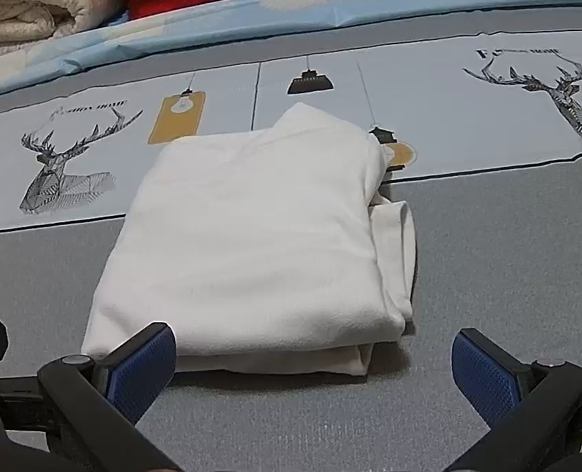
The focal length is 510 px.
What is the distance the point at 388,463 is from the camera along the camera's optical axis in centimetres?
27.3

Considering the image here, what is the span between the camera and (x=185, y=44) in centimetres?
80.3

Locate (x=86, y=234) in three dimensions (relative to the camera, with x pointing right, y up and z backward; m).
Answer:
(-0.200, 0.000, -0.480)

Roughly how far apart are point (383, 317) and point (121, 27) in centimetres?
80.8

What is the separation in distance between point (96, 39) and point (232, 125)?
1.508ft

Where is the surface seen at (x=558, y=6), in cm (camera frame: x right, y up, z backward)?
(46.2, 39.6, -74.7)

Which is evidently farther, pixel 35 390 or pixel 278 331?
pixel 278 331

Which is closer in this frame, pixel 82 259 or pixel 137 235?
pixel 137 235

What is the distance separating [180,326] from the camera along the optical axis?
31.5 cm

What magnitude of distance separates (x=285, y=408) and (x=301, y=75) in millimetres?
471

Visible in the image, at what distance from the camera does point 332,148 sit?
17.05 inches

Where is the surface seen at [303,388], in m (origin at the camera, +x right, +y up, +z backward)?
(0.007, -0.098, -0.322)

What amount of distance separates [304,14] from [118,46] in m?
0.32

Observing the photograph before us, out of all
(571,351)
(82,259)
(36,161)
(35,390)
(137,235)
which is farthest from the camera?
(36,161)

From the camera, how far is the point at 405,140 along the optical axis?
1.683 feet

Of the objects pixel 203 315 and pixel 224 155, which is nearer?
pixel 203 315

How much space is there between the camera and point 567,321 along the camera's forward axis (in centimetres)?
32.0

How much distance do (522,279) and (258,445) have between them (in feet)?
0.72

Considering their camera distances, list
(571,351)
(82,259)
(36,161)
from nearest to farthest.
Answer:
(571,351) < (82,259) < (36,161)

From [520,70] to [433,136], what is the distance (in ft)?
0.66

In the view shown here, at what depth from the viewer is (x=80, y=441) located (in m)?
0.07

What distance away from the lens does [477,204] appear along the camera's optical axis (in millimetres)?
423

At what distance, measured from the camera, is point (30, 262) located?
0.46 meters
